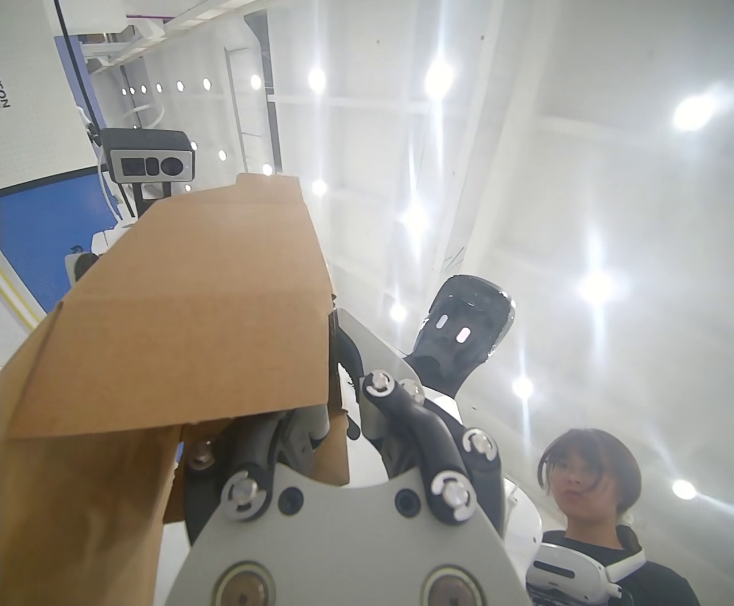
- the surface at (x=160, y=80) distance from lens: 5.72 m
- estimated depth of the surface at (x=377, y=68): 3.99 m
- the surface at (x=154, y=80) or the surface at (x=498, y=411) nearer camera: the surface at (x=498, y=411)
- the surface at (x=526, y=90) z distance from camera: 3.43 m
- the surface at (x=632, y=199) camera distance: 3.13 m
- sensor-to-surface at (x=620, y=221) distance: 3.28 m
